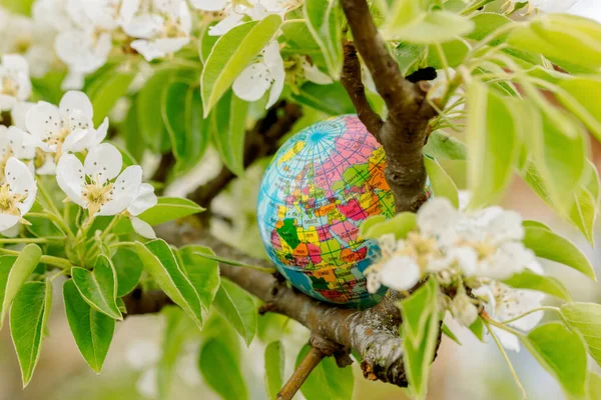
Question: How much distance separates the camera from the twig near column 359, row 91 in mm? A rough figure will do. Use a full sentence.
Answer: The z-distance from the camera to the twig near column 359, row 91 is 370 mm.

Question: Who's closer to the camera, the globe near column 326, row 209 or the white blossom cluster near column 464, row 264? Use a full sentence.
Answer: The nearer to the camera, of the globe near column 326, row 209 and the white blossom cluster near column 464, row 264, is the white blossom cluster.

Question: Say which is nearer to the lens: the green leaf near column 490, row 145 or the tree branch near column 314, row 312. Use a full sentence.
Answer: Of the green leaf near column 490, row 145 and the tree branch near column 314, row 312, the one in front from the camera's view is the green leaf.

Question: What's the z-distance of the point at column 318, row 65 from the camera in mm? A rough figure will do. Use a full sentence.
Answer: Measured from the camera, the point at column 318, row 65 is 454 mm away.

Question: Estimate the camera's range to the point at column 292, row 208. Give it in mm. A rough figure will do. Use a full sentence.
Answer: The point at column 292, row 208 is at a depth of 403 mm.

